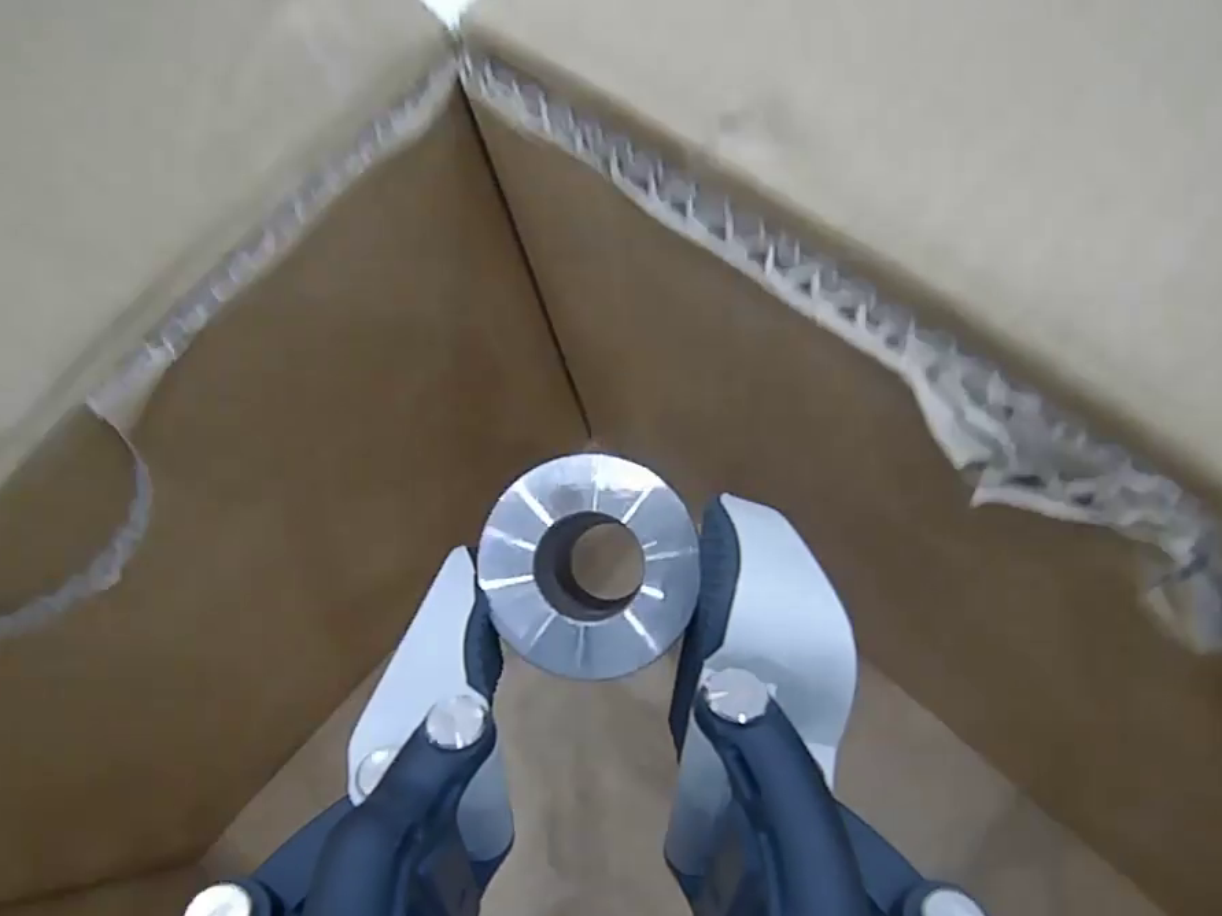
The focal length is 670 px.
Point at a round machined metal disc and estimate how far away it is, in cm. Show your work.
Location: (576, 627)
Edge pixels: (588, 453), (588, 679)
Size in the image = 679 − 453 = 226 px
True size ≈ 3.7 cm
Depth = focal length × true size ÷ size in the image = 670 × 3.7 ÷ 226 = 11.0 cm
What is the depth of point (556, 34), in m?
0.113
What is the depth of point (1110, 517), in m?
0.084
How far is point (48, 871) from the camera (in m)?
0.170
